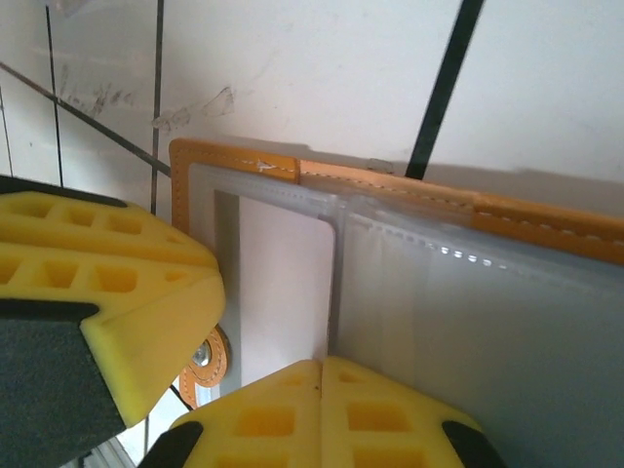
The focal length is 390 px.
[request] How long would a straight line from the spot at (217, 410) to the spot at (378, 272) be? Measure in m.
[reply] 0.039 meters.
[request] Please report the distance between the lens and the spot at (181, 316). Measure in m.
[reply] 0.097 meters.
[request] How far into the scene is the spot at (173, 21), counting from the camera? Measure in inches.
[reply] 4.7 inches.
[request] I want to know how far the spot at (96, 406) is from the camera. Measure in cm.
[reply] 8.6 centimeters.
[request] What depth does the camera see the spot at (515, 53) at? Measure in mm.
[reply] 62 millimeters.
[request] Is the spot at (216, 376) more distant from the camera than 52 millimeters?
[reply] Yes.
